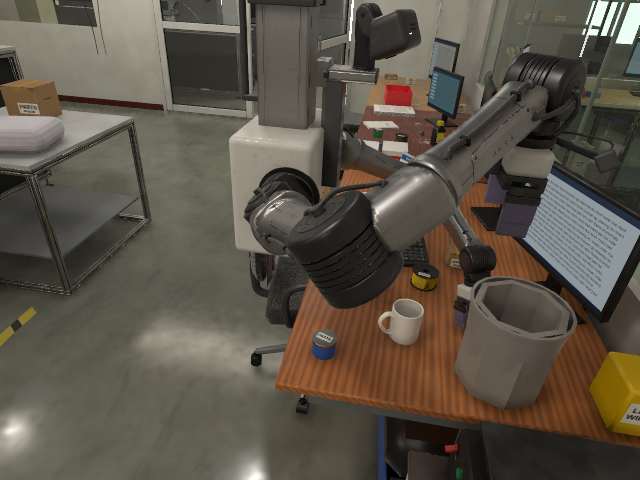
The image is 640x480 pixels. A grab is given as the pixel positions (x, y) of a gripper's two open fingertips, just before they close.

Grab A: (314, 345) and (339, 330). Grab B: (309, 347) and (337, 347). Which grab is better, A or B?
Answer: B

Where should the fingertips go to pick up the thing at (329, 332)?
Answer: [[307, 345], [339, 347]]

